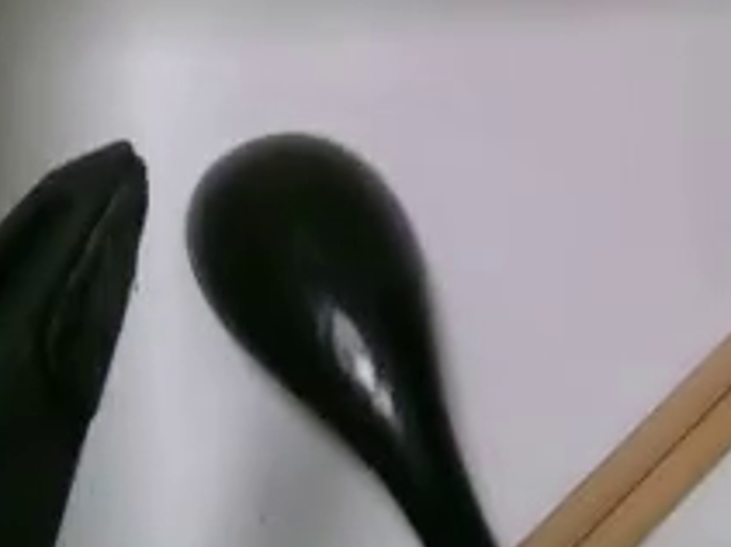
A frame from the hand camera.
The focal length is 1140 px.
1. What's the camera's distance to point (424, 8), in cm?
23.1 cm
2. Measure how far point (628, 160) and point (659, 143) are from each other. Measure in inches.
0.3 in
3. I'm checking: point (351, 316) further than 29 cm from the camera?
nope
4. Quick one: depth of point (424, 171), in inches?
8.7 in
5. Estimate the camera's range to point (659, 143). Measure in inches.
8.6 in
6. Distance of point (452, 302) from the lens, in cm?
21.1 cm
